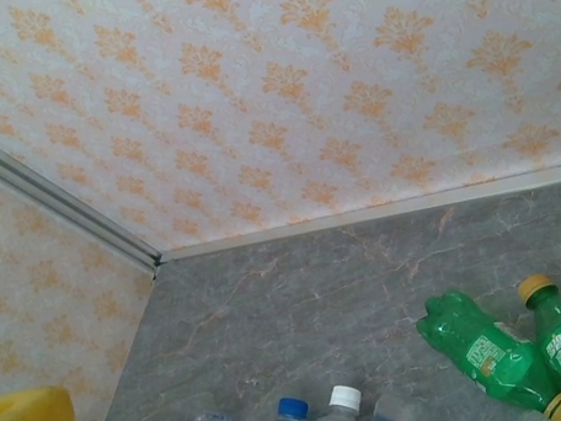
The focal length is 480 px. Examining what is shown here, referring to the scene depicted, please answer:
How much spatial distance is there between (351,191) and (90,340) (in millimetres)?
530

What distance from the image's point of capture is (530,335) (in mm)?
439

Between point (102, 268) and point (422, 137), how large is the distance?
2.060 feet

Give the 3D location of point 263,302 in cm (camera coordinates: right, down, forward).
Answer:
(-2.3, 13.2, 69.0)

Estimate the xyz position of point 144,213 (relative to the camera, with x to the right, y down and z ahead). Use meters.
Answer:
(-0.235, 0.006, 0.853)

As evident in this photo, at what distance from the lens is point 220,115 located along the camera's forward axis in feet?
2.00

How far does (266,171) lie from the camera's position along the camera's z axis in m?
0.68

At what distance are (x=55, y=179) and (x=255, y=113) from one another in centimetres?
41.4

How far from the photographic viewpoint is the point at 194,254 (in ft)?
2.87

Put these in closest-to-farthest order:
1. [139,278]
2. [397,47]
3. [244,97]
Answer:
[397,47] < [244,97] < [139,278]

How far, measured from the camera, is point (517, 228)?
0.51m

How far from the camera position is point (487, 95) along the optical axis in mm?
491

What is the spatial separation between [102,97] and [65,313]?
0.40 metres

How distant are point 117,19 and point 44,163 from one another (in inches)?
14.01

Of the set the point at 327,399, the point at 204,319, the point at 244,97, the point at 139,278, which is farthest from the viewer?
the point at 139,278

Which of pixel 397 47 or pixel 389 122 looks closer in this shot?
pixel 397 47

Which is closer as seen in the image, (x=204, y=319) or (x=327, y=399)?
(x=327, y=399)

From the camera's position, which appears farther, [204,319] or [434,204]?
[204,319]

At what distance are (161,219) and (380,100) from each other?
1.563 ft

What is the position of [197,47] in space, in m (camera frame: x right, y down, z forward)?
(-0.088, -0.174, 0.529)

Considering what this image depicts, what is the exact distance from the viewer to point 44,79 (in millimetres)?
624

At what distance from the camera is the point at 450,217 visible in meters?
0.57

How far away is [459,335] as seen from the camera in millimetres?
429
